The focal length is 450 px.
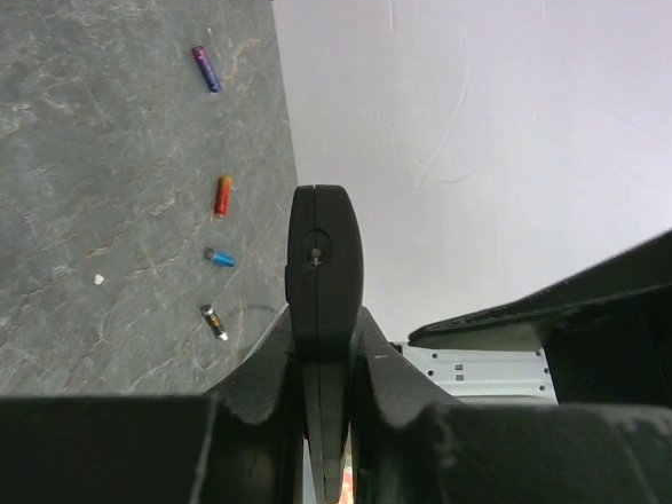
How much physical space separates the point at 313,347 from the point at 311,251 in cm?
1.7

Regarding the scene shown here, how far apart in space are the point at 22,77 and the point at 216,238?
0.22 m

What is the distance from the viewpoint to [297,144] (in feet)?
2.37

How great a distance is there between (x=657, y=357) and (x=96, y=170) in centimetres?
30.6

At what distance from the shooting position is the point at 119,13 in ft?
1.01

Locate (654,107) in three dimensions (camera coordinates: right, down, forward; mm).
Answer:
(456, -207, 638)

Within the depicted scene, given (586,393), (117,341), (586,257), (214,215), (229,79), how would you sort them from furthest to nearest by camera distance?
(586,257)
(229,79)
(214,215)
(117,341)
(586,393)

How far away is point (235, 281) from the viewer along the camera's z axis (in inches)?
18.12

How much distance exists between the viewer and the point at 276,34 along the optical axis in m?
0.65

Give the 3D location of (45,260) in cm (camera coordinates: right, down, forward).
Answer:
(-15.3, 0.5, 23.5)

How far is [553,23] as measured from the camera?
625 mm

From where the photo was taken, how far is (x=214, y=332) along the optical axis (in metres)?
0.41

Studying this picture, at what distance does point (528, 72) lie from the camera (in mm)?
649

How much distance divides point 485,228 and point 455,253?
64mm

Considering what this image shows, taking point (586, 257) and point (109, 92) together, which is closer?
point (109, 92)

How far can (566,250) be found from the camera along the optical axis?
2.367 ft

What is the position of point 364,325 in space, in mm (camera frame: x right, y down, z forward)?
(8, 20, 124)

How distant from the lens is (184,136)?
382 millimetres

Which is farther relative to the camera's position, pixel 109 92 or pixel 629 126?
pixel 629 126

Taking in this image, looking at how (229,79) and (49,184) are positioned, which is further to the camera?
(229,79)

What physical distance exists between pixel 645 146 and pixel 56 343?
76.3 cm

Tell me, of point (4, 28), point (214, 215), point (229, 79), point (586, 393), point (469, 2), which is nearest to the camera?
point (586, 393)

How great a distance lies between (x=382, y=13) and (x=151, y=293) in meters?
0.54
